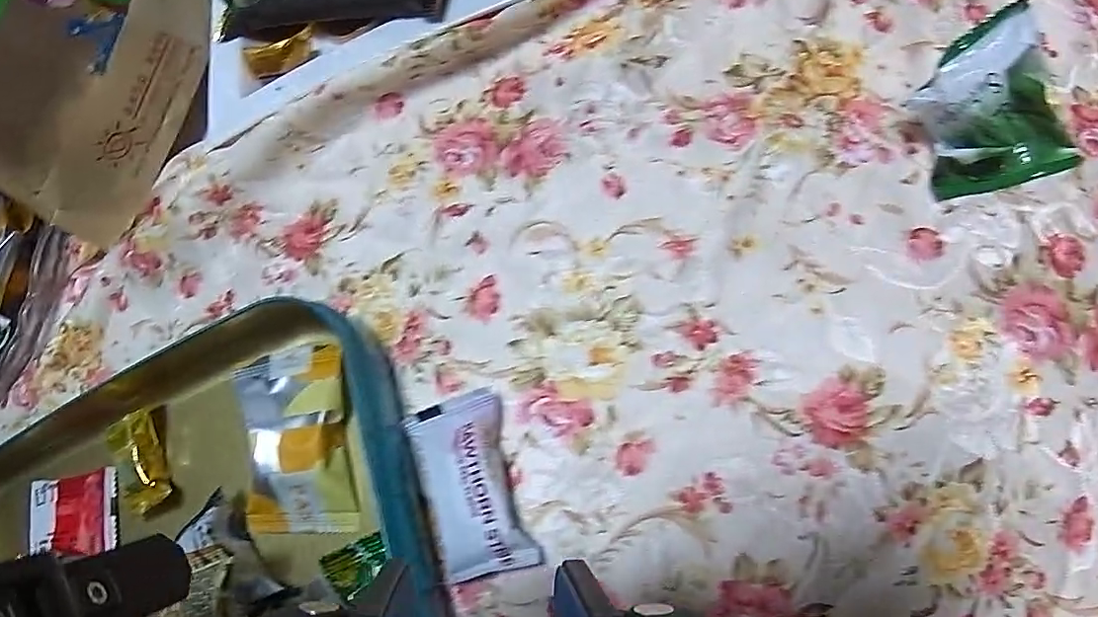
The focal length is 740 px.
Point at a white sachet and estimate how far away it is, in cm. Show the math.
Position in the image: (476, 491)
Opposite edges: (450, 399), (495, 574)
Span in pixels = √((495 − 450)² + (574 − 399)²) = 181 px
Physical span ≈ 6.5 cm
Depth = focal length × physical span ÷ span in pixels = 740 × 6.5 ÷ 181 = 26.6 cm
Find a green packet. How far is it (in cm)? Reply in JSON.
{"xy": [995, 106], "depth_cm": 18.3}
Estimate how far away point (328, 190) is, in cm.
31.5
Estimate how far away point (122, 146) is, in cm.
33.0
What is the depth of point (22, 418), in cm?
35.5
